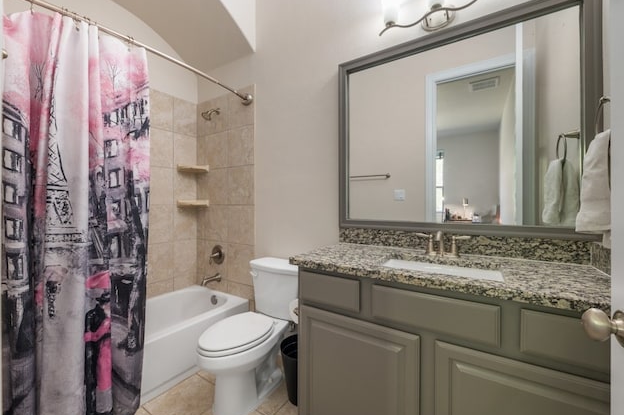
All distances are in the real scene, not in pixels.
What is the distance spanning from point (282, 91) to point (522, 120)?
1.41m

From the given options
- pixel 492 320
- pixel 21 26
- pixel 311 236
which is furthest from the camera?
pixel 311 236

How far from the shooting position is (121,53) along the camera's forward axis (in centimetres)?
128

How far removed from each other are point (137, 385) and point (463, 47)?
2233mm

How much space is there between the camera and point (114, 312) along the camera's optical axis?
1192 mm

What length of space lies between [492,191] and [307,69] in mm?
1320

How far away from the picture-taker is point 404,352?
96cm

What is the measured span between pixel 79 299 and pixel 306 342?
94cm

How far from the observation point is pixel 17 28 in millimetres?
1005

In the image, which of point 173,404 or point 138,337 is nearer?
point 138,337

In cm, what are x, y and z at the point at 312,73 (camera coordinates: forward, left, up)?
(174, 0, 88)

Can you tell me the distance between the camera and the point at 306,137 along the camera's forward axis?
1.79m

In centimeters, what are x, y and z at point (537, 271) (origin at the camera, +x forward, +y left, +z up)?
(99, -84, -24)

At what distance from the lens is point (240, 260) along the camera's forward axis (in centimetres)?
211

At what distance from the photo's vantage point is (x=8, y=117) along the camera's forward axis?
0.95 metres

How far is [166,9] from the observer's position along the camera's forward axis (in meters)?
1.93

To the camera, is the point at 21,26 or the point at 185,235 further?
the point at 185,235

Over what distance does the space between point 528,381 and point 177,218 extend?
93.3 inches

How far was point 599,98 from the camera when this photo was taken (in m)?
1.00

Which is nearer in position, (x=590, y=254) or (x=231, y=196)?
(x=590, y=254)

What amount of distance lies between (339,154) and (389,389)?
1.19m

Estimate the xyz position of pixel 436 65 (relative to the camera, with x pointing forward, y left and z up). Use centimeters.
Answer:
(136, -64, 73)

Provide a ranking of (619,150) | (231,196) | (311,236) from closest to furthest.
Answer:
(619,150) → (311,236) → (231,196)
